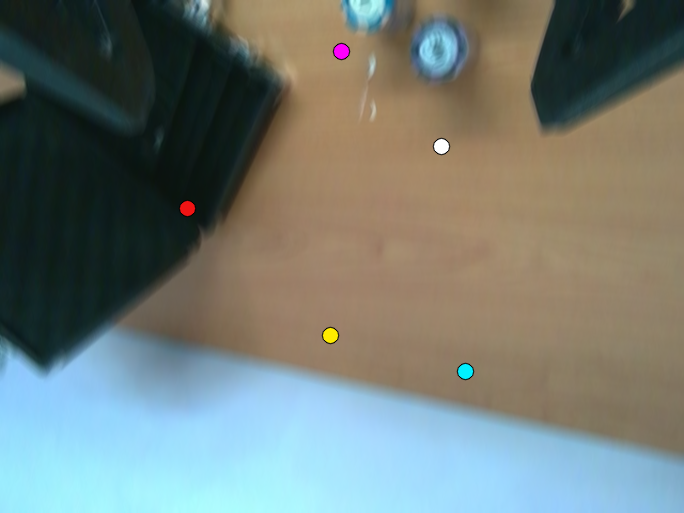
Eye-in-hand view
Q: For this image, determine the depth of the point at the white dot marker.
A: ~382 millimeters
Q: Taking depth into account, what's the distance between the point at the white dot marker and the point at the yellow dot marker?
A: ~270 millimeters
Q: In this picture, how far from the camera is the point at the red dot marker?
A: ~496 millimeters
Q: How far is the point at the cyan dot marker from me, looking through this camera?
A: ~474 millimeters
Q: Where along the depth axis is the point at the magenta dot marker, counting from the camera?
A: ~382 millimeters
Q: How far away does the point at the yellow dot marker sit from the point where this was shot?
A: ~529 millimeters
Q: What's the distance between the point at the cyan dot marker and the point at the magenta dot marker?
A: ~360 millimeters
